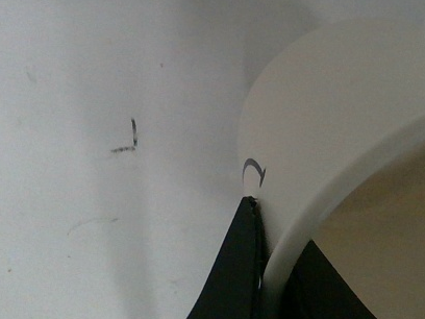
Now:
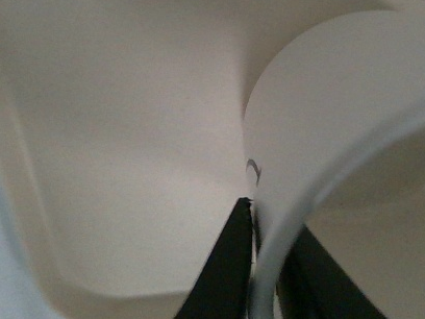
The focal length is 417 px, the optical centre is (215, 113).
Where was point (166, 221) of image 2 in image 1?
out of view
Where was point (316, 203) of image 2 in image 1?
moved
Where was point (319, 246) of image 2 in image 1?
on the gripper
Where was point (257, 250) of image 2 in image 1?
on the gripper
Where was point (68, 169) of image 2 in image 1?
out of view
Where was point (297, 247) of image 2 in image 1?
on the gripper
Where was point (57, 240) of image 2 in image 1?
out of view
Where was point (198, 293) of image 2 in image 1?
on the gripper
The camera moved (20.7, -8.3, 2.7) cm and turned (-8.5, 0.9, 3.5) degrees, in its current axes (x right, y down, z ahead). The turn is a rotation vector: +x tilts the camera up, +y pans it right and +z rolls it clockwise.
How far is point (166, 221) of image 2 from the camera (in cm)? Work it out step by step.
Same point in image 1: out of view, so can't triangulate
Depth by eye ≈ 15.0 cm
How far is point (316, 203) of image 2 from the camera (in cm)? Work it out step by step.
Same point in image 1: it moved, so can't triangulate
Depth by eye ≈ 7.4 cm
